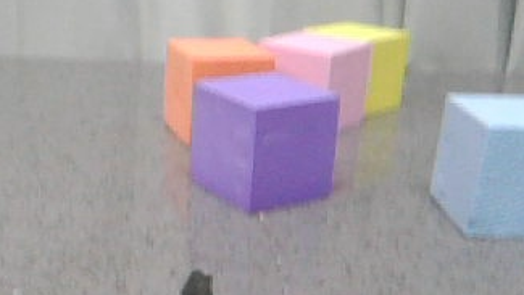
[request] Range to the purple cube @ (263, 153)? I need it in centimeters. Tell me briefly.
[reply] Estimated at 42.1 cm.
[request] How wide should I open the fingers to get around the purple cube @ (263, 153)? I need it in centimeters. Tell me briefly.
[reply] Around 8.2 cm across.
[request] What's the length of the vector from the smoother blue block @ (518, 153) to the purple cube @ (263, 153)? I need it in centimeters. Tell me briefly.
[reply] It comes to 12.7 cm.
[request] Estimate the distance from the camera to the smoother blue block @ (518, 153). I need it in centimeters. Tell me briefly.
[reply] The smoother blue block @ (518, 153) sits about 39.6 cm away.
